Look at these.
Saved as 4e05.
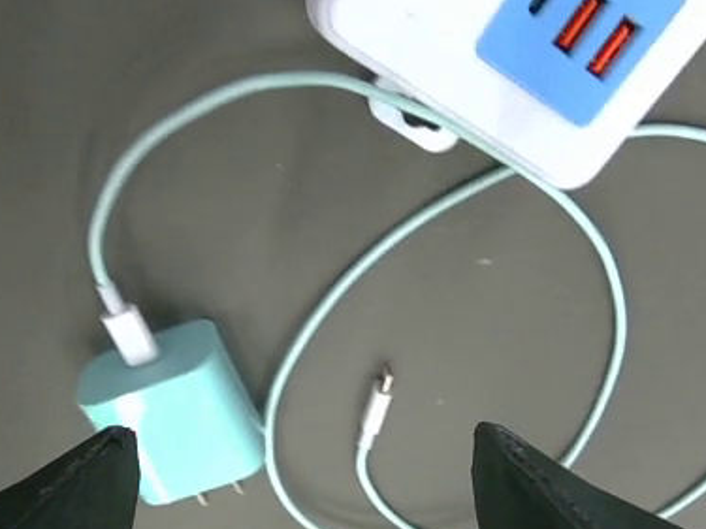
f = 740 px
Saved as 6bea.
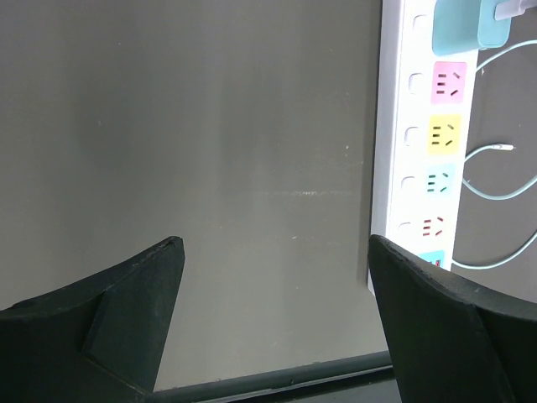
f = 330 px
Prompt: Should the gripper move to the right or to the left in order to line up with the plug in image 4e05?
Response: left

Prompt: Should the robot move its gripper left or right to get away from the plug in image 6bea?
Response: left

